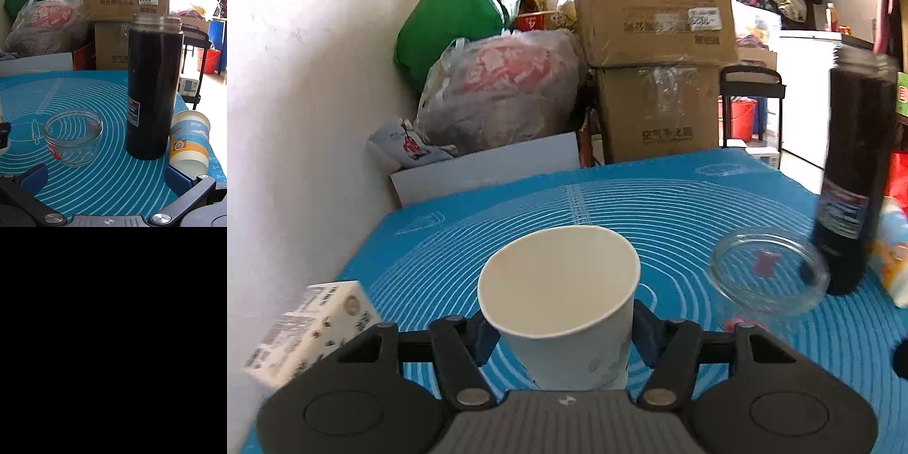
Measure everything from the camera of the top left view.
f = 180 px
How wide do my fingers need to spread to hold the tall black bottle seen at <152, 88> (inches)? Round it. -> 2 in
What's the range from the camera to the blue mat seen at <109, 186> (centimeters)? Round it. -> 22 cm
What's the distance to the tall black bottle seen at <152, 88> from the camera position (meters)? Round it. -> 0.20 m
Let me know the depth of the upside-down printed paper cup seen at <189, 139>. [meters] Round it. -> 0.21 m
